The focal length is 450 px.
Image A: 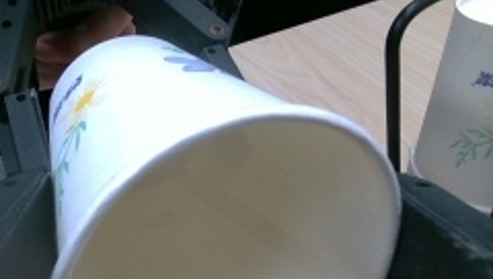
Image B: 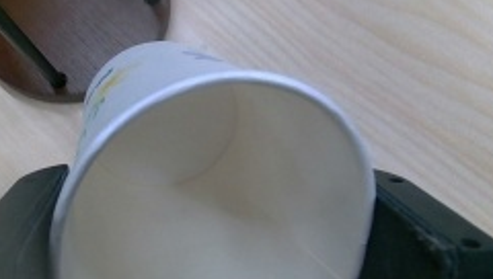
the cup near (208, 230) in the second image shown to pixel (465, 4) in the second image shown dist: 18.9 cm.
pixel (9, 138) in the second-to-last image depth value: 12.2 cm.
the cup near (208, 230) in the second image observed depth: 13.4 cm.
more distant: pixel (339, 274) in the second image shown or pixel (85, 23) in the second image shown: Pixel (85, 23) in the second image shown.
